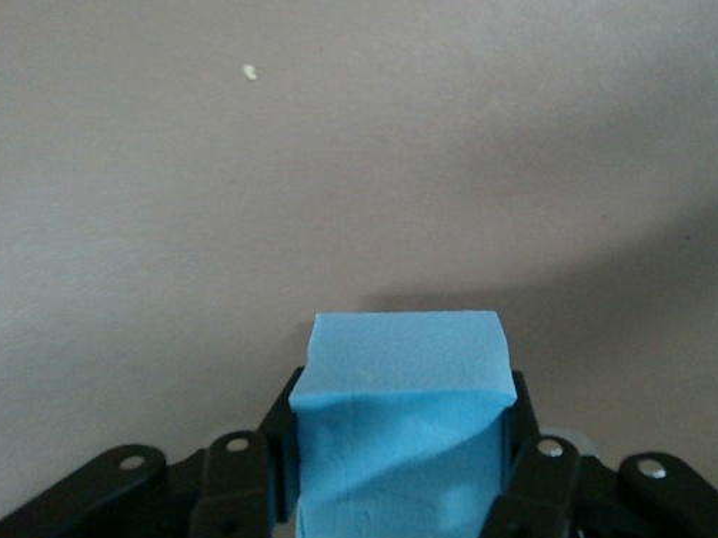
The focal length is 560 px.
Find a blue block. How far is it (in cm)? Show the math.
Position in the image: (401, 394)
Opposite edges: (299, 429), (500, 429)
Size in the image = 500 − 299 = 201 px
Real size ≈ 4.9 cm
Depth = focal length × real size ÷ size in the image = 560 × 4.9 ÷ 201 = 13.7 cm
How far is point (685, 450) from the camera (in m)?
0.22
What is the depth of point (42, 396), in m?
0.18
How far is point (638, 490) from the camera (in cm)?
10.2
